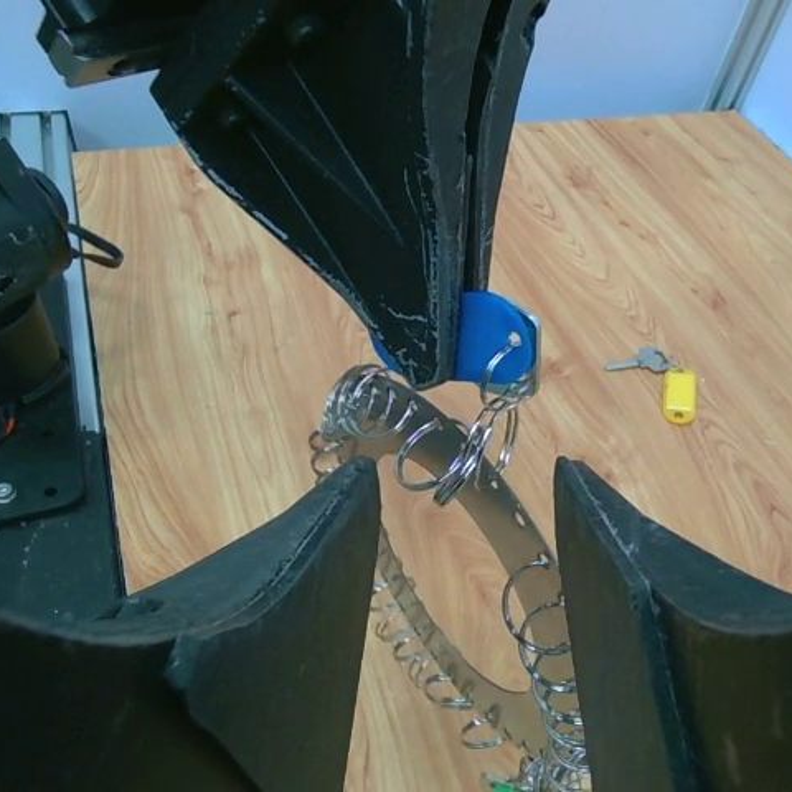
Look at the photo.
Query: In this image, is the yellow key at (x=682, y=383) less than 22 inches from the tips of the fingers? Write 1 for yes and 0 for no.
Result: 1
